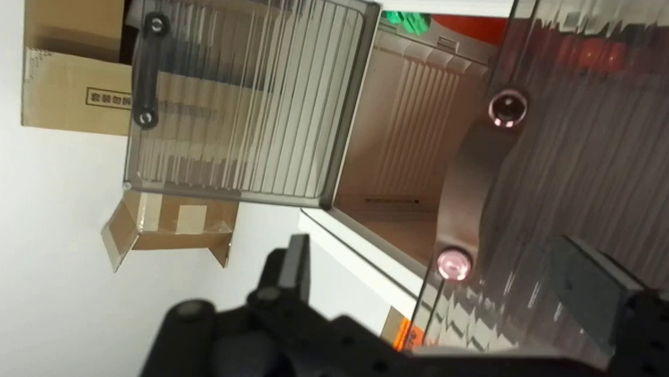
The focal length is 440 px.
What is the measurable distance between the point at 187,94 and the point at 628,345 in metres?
0.361

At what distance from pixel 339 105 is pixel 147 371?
366 mm

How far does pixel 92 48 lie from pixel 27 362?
3.600 ft

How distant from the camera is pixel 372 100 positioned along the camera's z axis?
1.625 ft

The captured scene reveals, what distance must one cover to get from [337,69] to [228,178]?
0.475ft

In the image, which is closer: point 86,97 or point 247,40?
point 247,40

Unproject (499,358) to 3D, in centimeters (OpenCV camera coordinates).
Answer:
(3.6, 3.7, 9.3)

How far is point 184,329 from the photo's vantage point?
0.326ft

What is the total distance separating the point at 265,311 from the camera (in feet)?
0.355

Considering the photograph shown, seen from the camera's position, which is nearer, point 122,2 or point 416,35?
point 416,35

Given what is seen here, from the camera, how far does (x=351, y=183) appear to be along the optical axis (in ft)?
1.717

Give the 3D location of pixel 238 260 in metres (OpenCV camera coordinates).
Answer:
(-0.305, 0.230, 1.396)

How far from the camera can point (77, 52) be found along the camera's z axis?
0.934m

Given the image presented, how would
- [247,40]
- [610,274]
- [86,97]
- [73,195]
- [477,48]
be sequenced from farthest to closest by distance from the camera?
1. [73,195]
2. [86,97]
3. [477,48]
4. [247,40]
5. [610,274]

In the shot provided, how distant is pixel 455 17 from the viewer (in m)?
0.457

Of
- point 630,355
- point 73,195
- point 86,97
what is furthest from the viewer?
point 73,195

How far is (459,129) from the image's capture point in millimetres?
605

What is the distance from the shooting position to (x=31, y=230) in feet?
4.207

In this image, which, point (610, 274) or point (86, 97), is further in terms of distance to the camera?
point (86, 97)

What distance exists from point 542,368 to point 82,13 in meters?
1.070

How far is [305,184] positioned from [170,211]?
0.905m

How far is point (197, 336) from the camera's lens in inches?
3.82

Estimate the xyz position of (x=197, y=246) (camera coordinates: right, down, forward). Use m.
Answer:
(-0.424, 0.181, 1.368)
